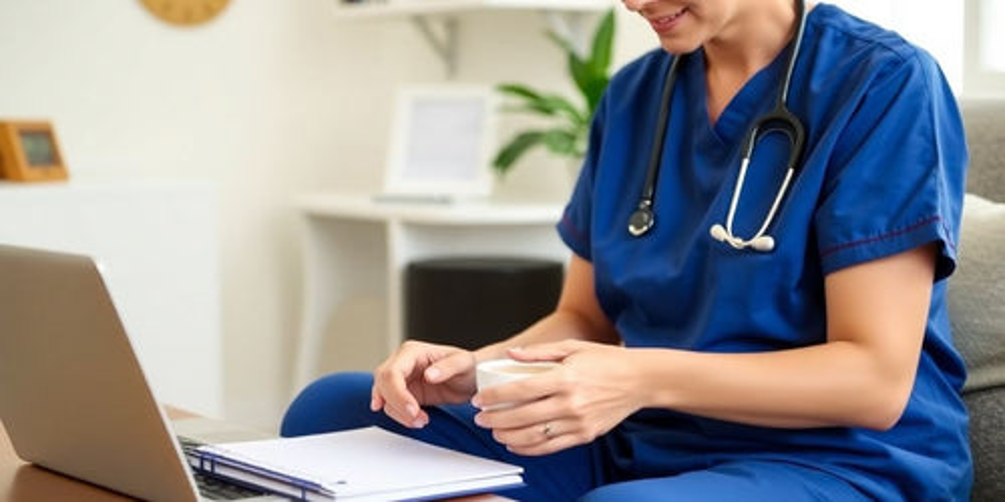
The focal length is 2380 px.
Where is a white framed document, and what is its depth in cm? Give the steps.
Pixel: (441, 143)
Opposite edges: (413, 197), (473, 87)
Span in the image = √((473 − 413)² + (197 − 87)²) = 125 px
Actual span ≈ 24.5 cm
Depth = focal length × actual span / span in the image = 2380 × 24.5 / 125 = 466.5 cm
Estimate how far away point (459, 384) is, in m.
2.73
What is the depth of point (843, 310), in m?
2.59
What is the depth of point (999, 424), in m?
2.74
